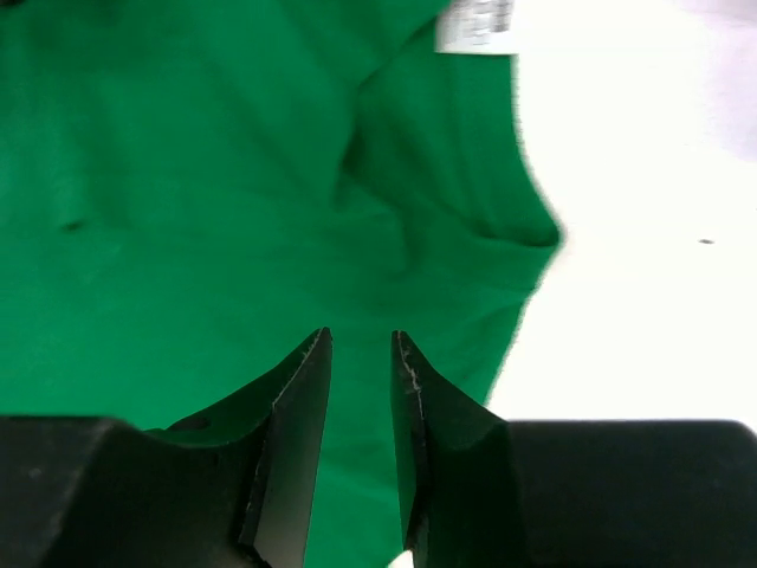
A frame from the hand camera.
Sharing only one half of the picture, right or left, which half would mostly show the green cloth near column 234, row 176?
left

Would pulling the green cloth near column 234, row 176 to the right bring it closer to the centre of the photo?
yes

